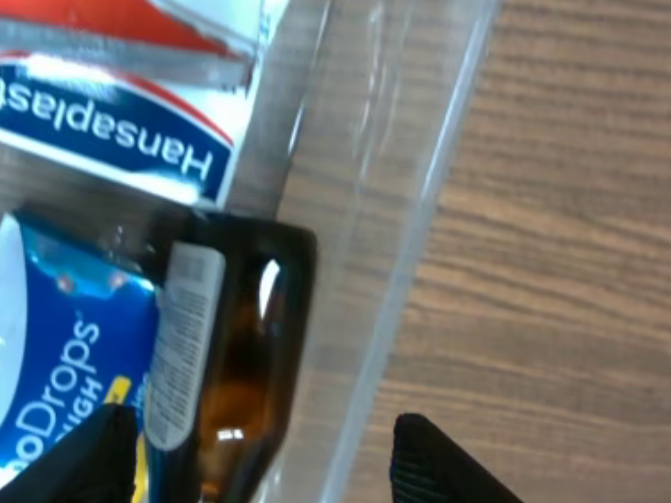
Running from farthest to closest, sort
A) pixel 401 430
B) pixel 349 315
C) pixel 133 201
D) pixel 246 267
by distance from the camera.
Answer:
pixel 349 315 → pixel 133 201 → pixel 246 267 → pixel 401 430

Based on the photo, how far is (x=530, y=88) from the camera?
24.0 cm

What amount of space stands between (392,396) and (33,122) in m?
0.178

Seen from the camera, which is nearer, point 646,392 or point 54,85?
point 54,85

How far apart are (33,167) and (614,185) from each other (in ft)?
0.766

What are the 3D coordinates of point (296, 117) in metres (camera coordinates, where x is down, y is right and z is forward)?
(-0.050, -0.015, 0.216)

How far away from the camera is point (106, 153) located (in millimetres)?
160

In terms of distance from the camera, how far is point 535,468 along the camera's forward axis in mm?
285

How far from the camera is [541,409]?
278mm

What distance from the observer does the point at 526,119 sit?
0.795ft

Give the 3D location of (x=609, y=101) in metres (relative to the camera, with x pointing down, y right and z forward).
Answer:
(-0.062, 0.111, 0.251)

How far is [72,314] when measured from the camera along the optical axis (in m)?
0.175

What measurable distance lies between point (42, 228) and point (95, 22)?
0.255 ft

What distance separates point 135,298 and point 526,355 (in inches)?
6.84

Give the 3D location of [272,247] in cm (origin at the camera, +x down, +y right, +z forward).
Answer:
(-0.1, -1.6, 14.9)

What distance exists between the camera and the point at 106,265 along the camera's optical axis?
0.586 ft

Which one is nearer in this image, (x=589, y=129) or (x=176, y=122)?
(x=176, y=122)

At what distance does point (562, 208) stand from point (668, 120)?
5.8 centimetres

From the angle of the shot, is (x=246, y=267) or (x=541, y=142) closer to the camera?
(x=246, y=267)

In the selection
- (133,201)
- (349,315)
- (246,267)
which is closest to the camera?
(246,267)

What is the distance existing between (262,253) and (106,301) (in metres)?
0.064

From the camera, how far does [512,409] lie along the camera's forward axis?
273mm

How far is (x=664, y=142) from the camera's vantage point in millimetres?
263
